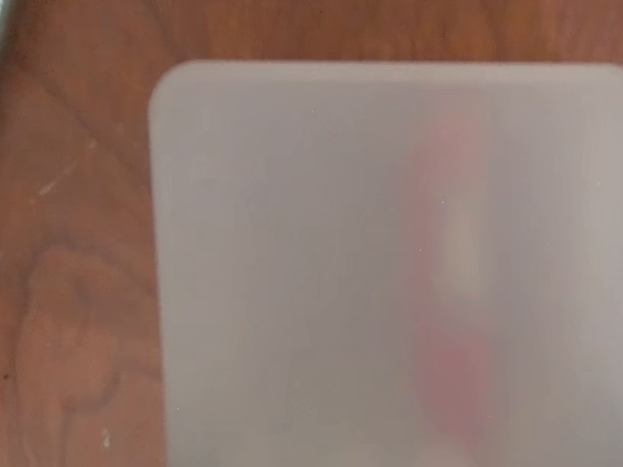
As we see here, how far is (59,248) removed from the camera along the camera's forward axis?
12.2 centimetres

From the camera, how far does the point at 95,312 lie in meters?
0.13

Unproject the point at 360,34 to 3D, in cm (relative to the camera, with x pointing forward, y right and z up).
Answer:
(9.2, 0.9, 3.5)

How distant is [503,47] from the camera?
0.09 meters

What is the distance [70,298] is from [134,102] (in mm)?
45

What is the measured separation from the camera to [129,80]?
105 mm

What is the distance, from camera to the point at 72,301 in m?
0.13

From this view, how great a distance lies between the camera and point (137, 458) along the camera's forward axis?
13.8 cm

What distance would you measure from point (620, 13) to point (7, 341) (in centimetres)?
14.7

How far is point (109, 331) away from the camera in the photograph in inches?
4.99

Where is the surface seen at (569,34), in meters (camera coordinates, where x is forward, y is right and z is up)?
(0.083, 0.047, 0.034)

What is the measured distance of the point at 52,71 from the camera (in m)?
0.11

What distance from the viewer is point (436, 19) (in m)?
0.09

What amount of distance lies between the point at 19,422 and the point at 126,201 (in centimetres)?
6.3

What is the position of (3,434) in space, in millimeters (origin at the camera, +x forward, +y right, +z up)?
(144, -73, -45)
